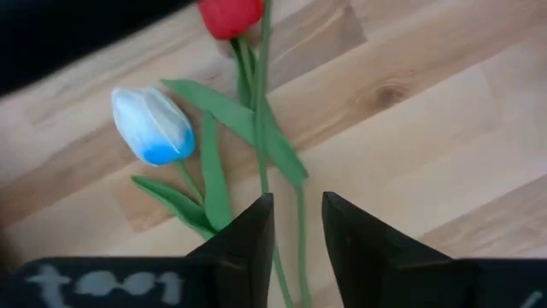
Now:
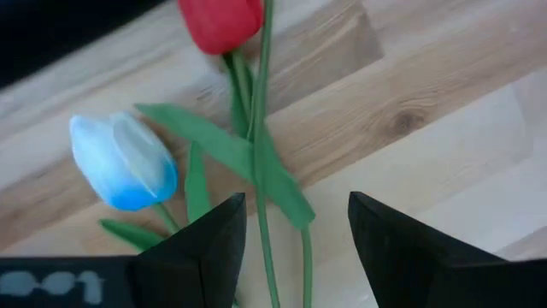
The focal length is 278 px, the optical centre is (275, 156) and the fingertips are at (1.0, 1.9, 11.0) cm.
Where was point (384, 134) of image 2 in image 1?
[367, 107]
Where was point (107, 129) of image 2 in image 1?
[140, 98]
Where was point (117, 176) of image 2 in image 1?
[149, 135]
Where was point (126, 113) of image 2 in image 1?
[154, 88]
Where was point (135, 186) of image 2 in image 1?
[164, 144]
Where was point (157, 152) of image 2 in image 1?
[179, 119]
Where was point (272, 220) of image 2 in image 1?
[271, 177]
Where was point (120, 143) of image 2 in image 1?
[150, 109]
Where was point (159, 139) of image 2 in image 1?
[181, 111]
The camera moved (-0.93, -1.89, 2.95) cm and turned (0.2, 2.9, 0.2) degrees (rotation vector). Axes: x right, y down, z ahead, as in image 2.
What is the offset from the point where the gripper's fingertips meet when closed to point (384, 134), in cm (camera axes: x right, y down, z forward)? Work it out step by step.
Match in image 1: (367, 107)
Lens distortion: small
Corrected for the turn = (367, 107) rotated by (-0.2, -2.9, -0.2) degrees = (351, 108)
Shift in x = 351 - 384 = -33 px
Pixels from centre = 351 - 275 = 76 px
Depth = (focal length * move right - pixels from centre * move ahead) / shift = (278 * (-0.93) - 76 * 2.95) / (-33) = (-258.54 - 224.2) / (-33) = -482.74 / (-33) = 14.6 cm
Right of the camera = (x - centre x) * depth / focal length = (384 - 275) * 14.6 / 278 = 5.7 cm
Down from the camera = (y - centre y) * depth / focal length = (134 - 156) * 14.6 / 278 = -1.2 cm
Offset = (right, down, depth) - fingertips = (5.7, -1.2, 14.6) - (1.0, 1.9, 11.0) = (4.7, -3.1, 3.6) cm
Between the fingers? no
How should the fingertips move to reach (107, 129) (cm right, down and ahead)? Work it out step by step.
Match in image 1: (140, 98)
Lens distortion: small
Corrected for the turn = (140, 98) rotated by (-0.2, -2.9, -0.2) degrees = (122, 98)
Shift in y = 98 - 129 = -31 px
Pixels from centre = 98 - 156 = -58 px
Depth = (focal length * move down - pixels from centre * move ahead) / shift = (278 * (-1.89) - (-58) * 2.95) / (-31) = (-525.42 - (-171.1)) / (-31) = -354.32 / (-31) = 11.4 cm
Right of the camera = (x - centre x) * depth / focal length = (107 - 275) * 11.4 / 278 = -6.9 cm
Down from the camera = (y - centre y) * depth / focal length = (129 - 156) * 11.4 / 278 = -1.1 cm
Offset = (right, down, depth) - fingertips = (-6.9, -1.1, 11.4) - (1.0, 1.9, 11.0) = (-7.9, -3.0, 0.4) cm
Between the fingers? no
